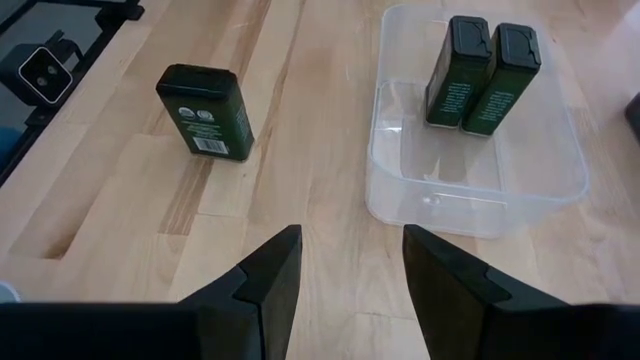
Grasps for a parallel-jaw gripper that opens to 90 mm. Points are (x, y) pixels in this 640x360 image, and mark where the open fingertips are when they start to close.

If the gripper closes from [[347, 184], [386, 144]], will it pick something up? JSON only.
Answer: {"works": false, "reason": "off_balance"}

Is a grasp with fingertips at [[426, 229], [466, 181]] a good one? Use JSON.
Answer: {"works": true}

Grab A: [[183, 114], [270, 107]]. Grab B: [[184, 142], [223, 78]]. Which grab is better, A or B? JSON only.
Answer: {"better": "B", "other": "finger_hits_object"}

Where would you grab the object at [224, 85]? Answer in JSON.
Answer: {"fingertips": [[153, 113], [254, 123]]}

